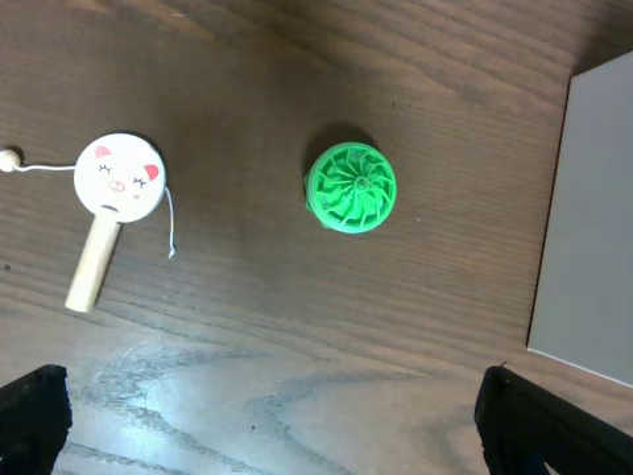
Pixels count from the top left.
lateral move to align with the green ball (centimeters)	right by 4.7
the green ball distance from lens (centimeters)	23.9
